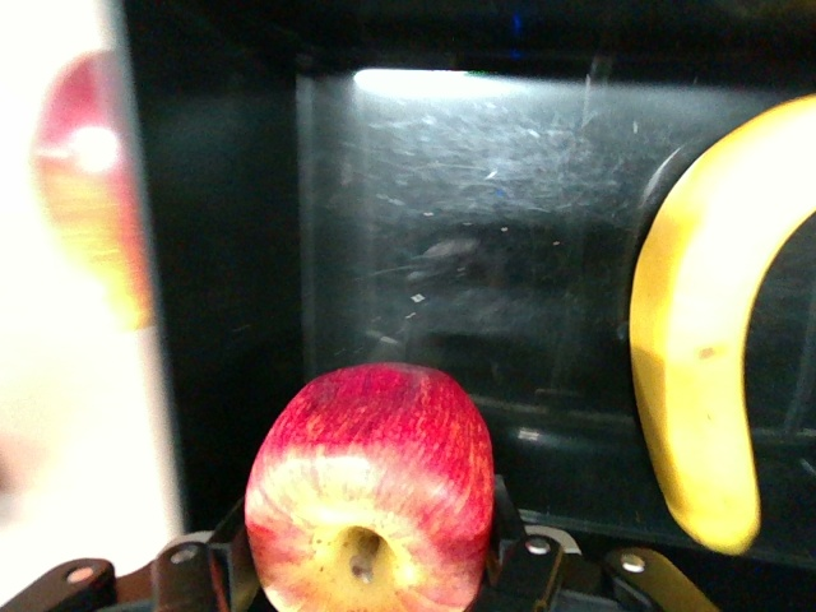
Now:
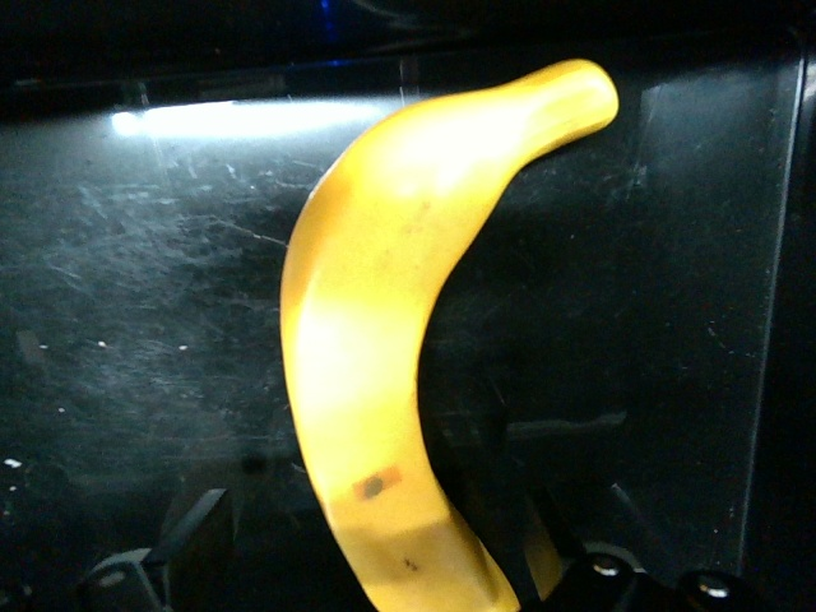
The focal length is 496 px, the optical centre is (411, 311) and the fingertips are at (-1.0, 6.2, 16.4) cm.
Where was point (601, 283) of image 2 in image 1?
out of view
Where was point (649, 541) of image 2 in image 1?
out of view
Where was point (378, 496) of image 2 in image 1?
[707, 360]
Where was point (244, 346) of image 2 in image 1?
[597, 251]
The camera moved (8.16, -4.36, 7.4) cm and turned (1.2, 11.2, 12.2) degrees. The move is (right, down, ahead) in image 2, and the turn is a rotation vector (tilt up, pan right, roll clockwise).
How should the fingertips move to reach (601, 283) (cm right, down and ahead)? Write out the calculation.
In image 1: out of view, so can't triangulate
Depth ≈ 15.2 cm
Right of the camera = (x - centre x) · depth / focal length = (601 - 411) · 15.2 / 496 = 5.8 cm
Down from the camera = (y - centre y) · depth / focal length = (283 - 311) · 15.2 / 496 = -0.9 cm
Offset = (right, down, depth) - fingertips = (5.8, -0.9, 15.2) - (-1.0, 6.2, 16.4) = (6.8, -7.1, -1.2) cm
Is that point where the fingertips would close? no
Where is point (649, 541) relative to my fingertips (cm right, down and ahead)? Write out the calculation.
In image 1: out of view, so can't triangulate
Depth ≈ 18.2 cm
Right of the camera = (x - centre x) · depth / focal length = (649 - 411) · 18.2 / 496 = 8.7 cm
Down from the camera = (y - centre y) · depth / focal length = (541 - 311) · 18.2 / 496 = 8.4 cm
Offset = (right, down, depth) - fingertips = (8.7, 8.4, 18.2) - (-1.0, 6.2, 16.4) = (9.7, 2.2, 1.8) cm
Is that point where the fingertips would close? no
